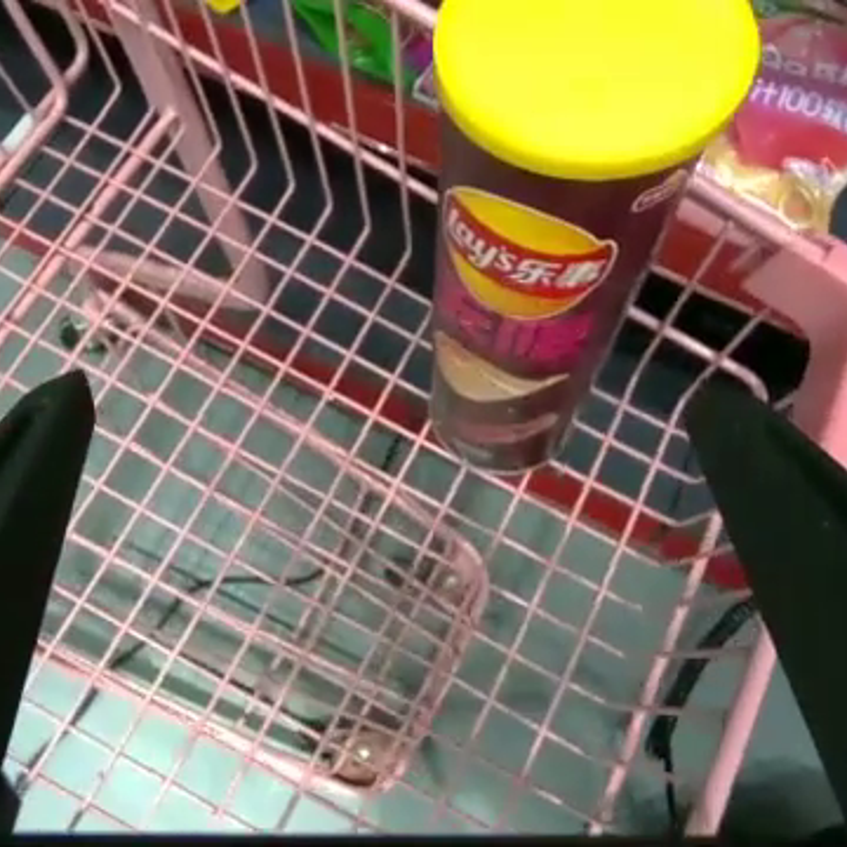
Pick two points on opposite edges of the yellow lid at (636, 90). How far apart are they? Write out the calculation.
Actual size ≈ 6.0 cm
Opposite edges: (441, 90), (747, 90)
Size in pixels = 747 - 441 = 306 px
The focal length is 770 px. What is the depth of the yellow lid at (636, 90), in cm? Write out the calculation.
Depth = focal length × actual size / size in pixels = 770 × 6.0 / 306 = 15.1 cm
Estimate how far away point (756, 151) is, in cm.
47.4
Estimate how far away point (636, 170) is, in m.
0.153
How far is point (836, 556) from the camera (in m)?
0.087
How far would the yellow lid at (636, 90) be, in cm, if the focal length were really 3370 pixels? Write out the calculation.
Depth = focal length × actual size / size in pixels = 3370 × 6.0 / 306 = 66.1 cm
